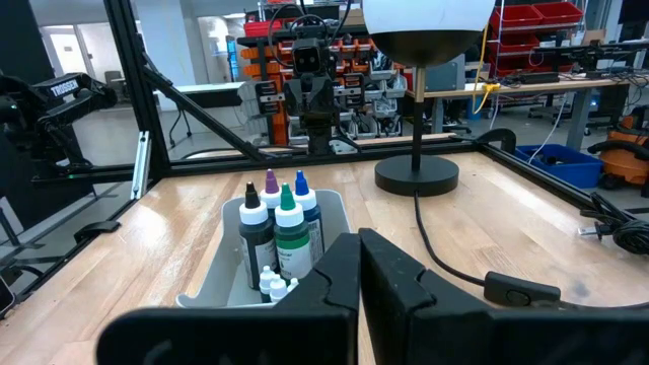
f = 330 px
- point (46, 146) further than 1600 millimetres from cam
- no
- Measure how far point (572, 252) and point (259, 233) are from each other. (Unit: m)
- I get 0.364 metres.
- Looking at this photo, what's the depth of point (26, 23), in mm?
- Close to 2321 millimetres.
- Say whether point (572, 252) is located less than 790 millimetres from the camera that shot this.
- yes
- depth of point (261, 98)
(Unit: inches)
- About 23.1 inches.
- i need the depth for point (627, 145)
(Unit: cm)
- It's 220.8 centimetres away.
